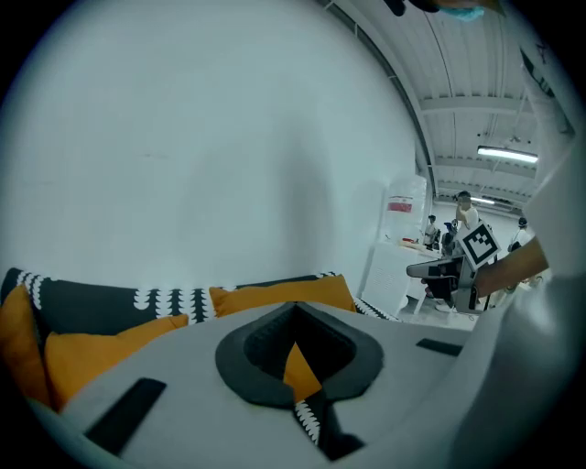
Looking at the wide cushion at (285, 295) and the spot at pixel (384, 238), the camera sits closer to the wide cushion at (285, 295).
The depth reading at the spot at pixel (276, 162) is 0.444 metres.
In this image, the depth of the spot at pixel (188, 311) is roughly 0.301 metres.
